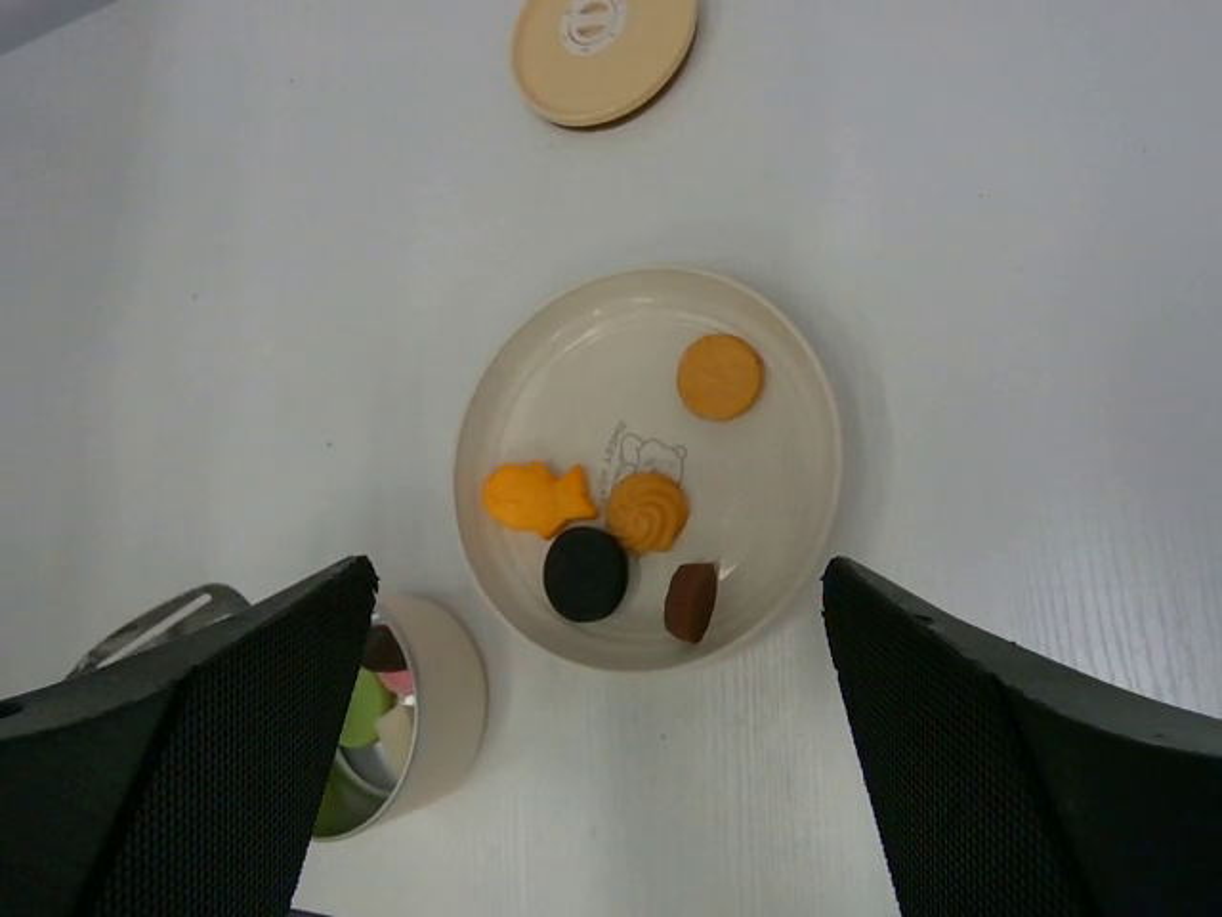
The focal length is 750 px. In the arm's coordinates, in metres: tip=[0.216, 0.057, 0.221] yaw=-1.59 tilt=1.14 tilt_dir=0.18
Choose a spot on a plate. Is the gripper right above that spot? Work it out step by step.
Plate: pixel (579, 390)
Where the gripper would land: (776, 606)
Offset right in the picture: about -0.101 m
Offset up in the picture: about 0.114 m
Picture right, in the arm's axes = (cos(yaw), sin(yaw)) = (cos(-1.59), sin(-1.59)) = (-0.019, -1.000)
Picture up, in the arm's axes = (-sin(yaw), cos(yaw)) = (1.000, -0.019)
Move = offset right * picture right + offset up * picture up = -0.101 * (-0.019, -1.000) + 0.114 * (1.000, -0.019) = (0.116, 0.099) m
Goal = tip + move = (0.216, 0.057) + (0.116, 0.099) = (0.332, 0.156) m
Distance to move = sqrt(0.116^2 + 0.099^2) = 0.153 m
Lined up (within 0.02 m)? 0.153 >= 0.02, so no
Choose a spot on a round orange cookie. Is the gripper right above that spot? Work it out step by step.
Round orange cookie: pixel (718, 367)
Where the gripper would land: (776, 606)
Offset right in the picture: about -0.023 m
Offset up in the picture: about 0.114 m
Picture right, in the arm's axes = (cos(yaw), sin(yaw)) = (cos(-1.59), sin(-1.59)) = (-0.019, -1.000)
Picture up, in the arm's axes = (-sin(yaw), cos(yaw)) = (1.000, -0.019)
Move = offset right * picture right + offset up * picture up = -0.023 * (-0.019, -1.000) + 0.114 * (1.000, -0.019) = (0.114, 0.021) m
Goal = tip + move = (0.216, 0.057) + (0.114, 0.021) = (0.330, 0.078) m
Distance to move = sqrt(0.114^2 + 0.021^2) = 0.116 m
Lined up (within 0.02 m)? 0.116 >= 0.02, so no
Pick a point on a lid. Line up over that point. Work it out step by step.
Lid: pixel (592, 58)
Where the gripper would land: (776, 606)
Offset right in the picture: about -0.091 m
Offset up in the picture: about 0.310 m
Picture right, in the arm's axes = (cos(yaw), sin(yaw)) = (cos(-1.59), sin(-1.59)) = (-0.019, -1.000)
Picture up, in the arm's axes = (-sin(yaw), cos(yaw)) = (1.000, -0.019)
Move = offset right * picture right + offset up * picture up = -0.091 * (-0.019, -1.000) + 0.310 * (1.000, -0.019) = (0.312, 0.085) m
Goal = tip + move = (0.216, 0.057) + (0.312, 0.085) = (0.528, 0.142) m
Distance to move = sqrt(0.312^2 + 0.085^2) = 0.323 m
Lined up already (within 0.02 m)? 0.323 >= 0.02, so no
